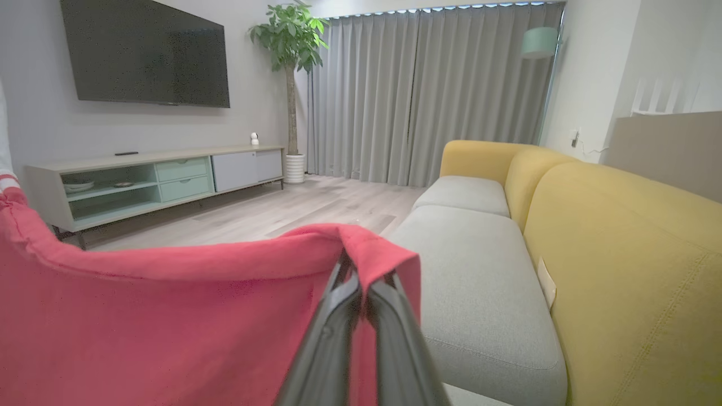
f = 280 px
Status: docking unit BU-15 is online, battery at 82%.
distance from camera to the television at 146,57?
Roughly 1.95 m
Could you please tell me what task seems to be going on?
Handling a red cloth or garment
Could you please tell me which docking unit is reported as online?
BU-15
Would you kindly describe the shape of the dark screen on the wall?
It is a flat rectangle.
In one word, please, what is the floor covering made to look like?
Wood
